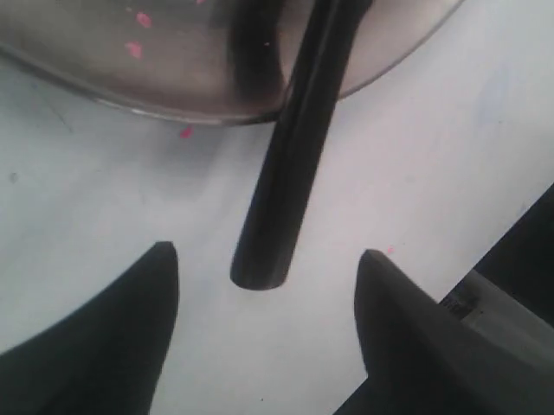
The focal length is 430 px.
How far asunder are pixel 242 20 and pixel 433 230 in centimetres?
25.9

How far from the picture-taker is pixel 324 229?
0.758 ft

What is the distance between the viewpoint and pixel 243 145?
6.40 inches

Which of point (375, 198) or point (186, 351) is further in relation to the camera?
point (375, 198)

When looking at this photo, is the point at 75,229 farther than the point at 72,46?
Yes

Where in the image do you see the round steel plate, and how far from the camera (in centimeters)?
[174,94], 11.9 centimeters

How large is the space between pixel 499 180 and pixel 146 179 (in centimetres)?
34.9

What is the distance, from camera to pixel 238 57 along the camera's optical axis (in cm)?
13.3

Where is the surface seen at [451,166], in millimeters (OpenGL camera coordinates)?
(126, 15, -309)

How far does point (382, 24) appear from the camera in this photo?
16.5 cm

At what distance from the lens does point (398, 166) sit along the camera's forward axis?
0.841 feet

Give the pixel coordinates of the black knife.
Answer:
[291, 163]

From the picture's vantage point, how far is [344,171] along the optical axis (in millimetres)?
219

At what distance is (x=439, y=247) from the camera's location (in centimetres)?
35.9

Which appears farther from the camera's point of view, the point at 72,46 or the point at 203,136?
the point at 203,136

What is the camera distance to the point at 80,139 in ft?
0.394

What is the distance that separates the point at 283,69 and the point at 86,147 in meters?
0.066

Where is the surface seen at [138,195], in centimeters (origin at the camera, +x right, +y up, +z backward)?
(-4.5, -0.3, -14.2)

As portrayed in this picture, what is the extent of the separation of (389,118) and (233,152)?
10.1 centimetres
